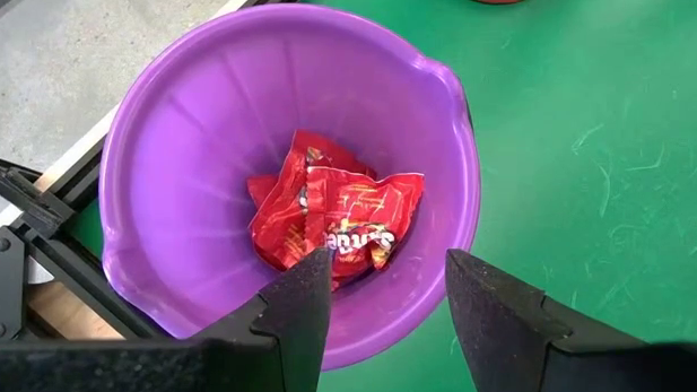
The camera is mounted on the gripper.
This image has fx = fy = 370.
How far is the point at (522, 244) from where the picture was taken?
About 30.2 centimetres from the camera.
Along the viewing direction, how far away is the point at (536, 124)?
I'd estimate 32.0 centimetres.
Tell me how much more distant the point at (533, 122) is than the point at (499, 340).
It's 24.6 centimetres farther away.
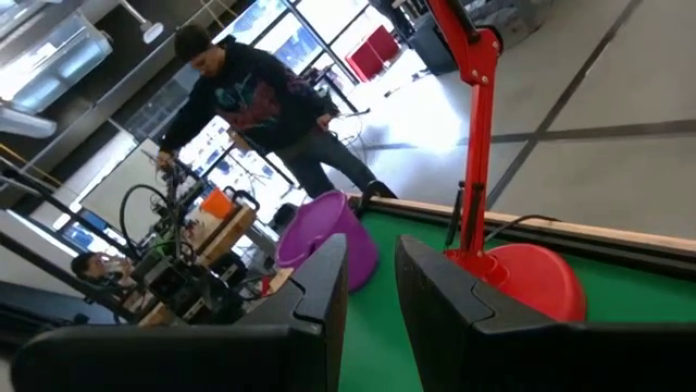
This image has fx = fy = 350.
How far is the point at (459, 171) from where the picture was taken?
About 227.1 centimetres from the camera.
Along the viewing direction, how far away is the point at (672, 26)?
I'd estimate 179.1 centimetres.
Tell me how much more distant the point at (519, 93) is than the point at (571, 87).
It's 36.4 centimetres farther away.
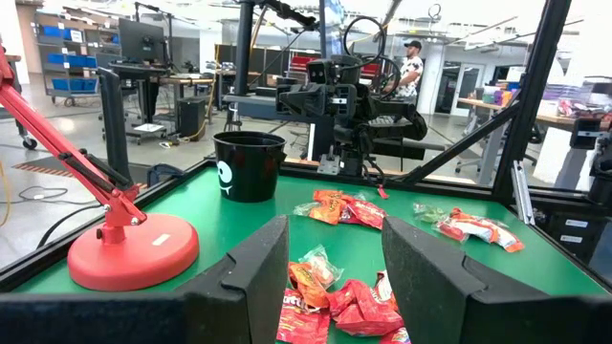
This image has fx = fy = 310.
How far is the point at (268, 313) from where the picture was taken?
About 7.4 centimetres from the camera.
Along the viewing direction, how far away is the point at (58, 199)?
I'd estimate 238.7 centimetres.
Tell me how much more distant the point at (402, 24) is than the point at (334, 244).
It's 410.2 centimetres farther away.
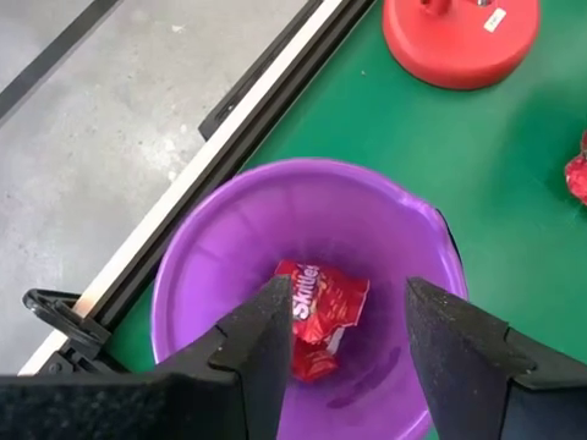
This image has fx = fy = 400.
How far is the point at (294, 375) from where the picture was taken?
About 29.9 centimetres from the camera.
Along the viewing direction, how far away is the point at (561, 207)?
I'd estimate 34.3 centimetres.
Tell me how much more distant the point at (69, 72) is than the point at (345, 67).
It's 100.3 centimetres farther away.
